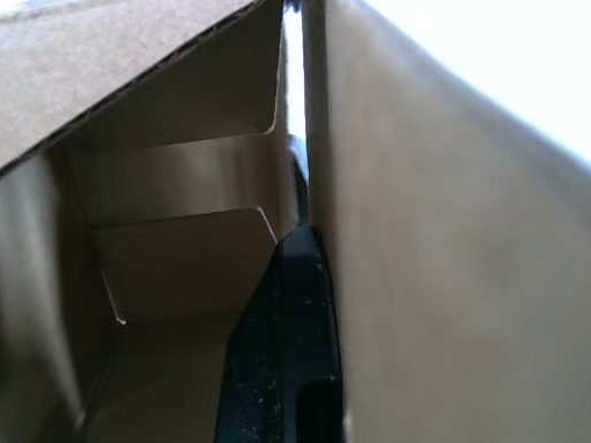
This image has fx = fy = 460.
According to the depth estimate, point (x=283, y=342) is 6.3 cm from the camera.
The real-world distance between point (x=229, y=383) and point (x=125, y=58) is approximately 4.3 cm.
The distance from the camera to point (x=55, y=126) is 4.6 cm.
